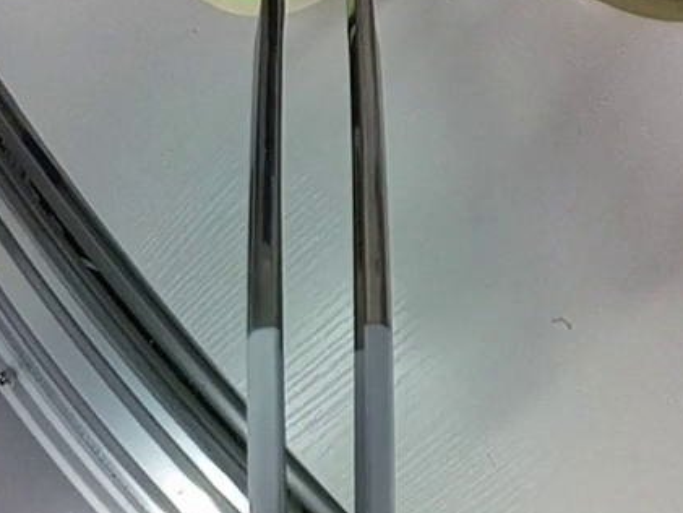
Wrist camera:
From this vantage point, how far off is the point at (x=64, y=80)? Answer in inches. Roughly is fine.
The z-distance from the camera to the point at (x=64, y=80) is 11 in.
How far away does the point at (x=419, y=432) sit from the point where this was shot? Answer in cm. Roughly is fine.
The z-distance from the camera to the point at (x=419, y=432) is 26 cm.
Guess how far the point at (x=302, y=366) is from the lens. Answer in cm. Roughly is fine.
From where the picture was taken, the point at (x=302, y=366) is about 27 cm away.
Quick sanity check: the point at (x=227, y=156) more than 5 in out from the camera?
Yep
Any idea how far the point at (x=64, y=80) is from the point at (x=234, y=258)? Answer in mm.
From the point at (x=64, y=80) to the point at (x=234, y=258) it is 146 mm.
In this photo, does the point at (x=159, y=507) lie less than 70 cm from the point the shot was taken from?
Yep
